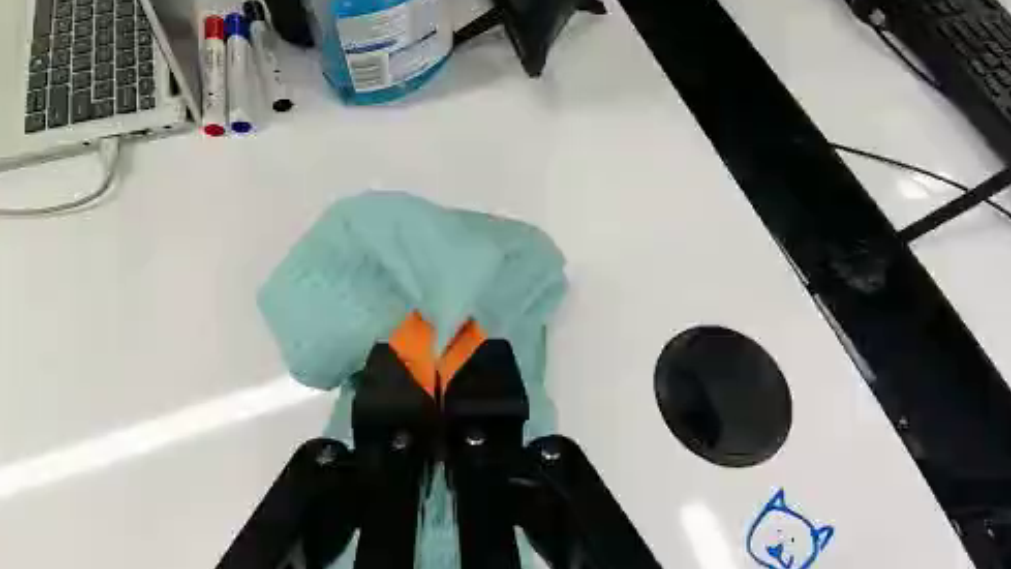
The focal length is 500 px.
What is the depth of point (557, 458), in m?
0.12
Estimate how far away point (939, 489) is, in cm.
32.8
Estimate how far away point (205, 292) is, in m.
0.36
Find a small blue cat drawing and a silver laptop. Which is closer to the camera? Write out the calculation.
Small blue cat drawing: at (786, 543), depth ≈ 29.6 cm
Silver laptop: at (65, 46), depth ≈ 42.8 cm
Compare the depths: 29.6 < 42.8
Closer: small blue cat drawing
